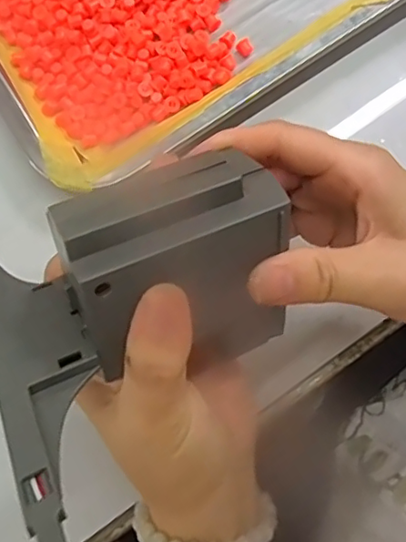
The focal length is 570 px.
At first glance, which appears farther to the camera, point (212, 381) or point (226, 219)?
point (212, 381)

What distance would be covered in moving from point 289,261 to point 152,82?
16.2 cm

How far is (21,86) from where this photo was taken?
312 millimetres

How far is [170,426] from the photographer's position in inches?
8.07

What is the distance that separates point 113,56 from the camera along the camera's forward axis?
31.2 centimetres

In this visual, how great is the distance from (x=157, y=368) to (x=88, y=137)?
0.549 feet

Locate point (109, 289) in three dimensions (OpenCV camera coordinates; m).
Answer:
(-0.028, 0.004, 0.177)

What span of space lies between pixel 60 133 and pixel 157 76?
0.207 feet

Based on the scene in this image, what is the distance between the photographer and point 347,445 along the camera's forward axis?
0.325 m

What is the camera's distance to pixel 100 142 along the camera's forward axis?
0.312 metres

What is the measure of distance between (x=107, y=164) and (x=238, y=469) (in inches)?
6.19

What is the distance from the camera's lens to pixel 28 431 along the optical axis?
6.81 inches

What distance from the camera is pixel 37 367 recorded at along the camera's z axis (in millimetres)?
188

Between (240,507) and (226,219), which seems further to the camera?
(240,507)

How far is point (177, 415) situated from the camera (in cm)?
20.6

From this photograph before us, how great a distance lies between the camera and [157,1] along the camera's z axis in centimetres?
31.4

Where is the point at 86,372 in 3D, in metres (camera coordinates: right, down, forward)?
(-0.036, 0.030, 0.188)

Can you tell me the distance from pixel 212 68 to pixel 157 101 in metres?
0.037

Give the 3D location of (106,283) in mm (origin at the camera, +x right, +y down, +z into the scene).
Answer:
(-29, 3, 175)
